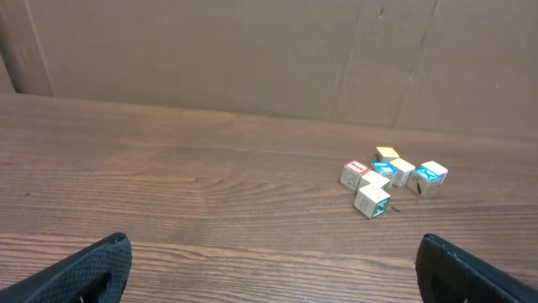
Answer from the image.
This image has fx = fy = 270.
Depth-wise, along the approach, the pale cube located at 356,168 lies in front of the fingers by 28.3 centimetres.
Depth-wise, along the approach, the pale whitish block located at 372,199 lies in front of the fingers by 21.7 centimetres.
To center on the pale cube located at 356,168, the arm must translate right.
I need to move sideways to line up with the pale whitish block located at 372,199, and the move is 13.1 centimetres to the right.
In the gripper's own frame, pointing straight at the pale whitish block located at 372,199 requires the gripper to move down.
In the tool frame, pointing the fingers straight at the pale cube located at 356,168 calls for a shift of 12.7 centimetres to the right and 12.8 centimetres down.
